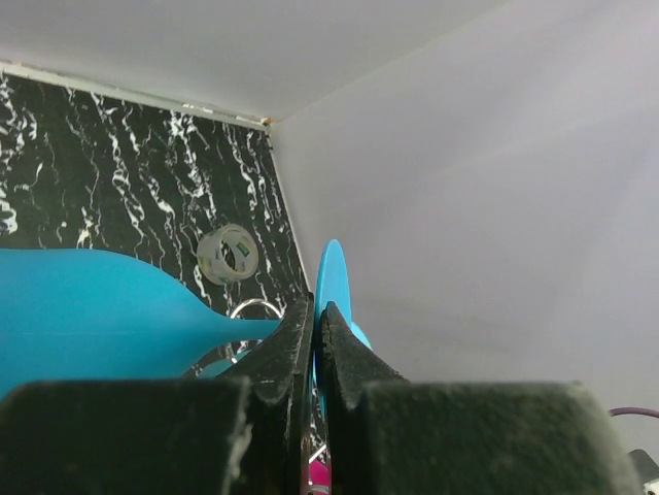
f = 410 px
Looking through the camera, the point at (x=295, y=278) is about 85.6 centimetres away.
The distance from the point at (x=578, y=44) to the point at (x=335, y=158) is 47.1 centimetres.
Looking through the camera, the point at (x=155, y=264) is about 58.8 centimetres away.
The point at (x=513, y=328) has a depth from the camera of 71.1 centimetres.
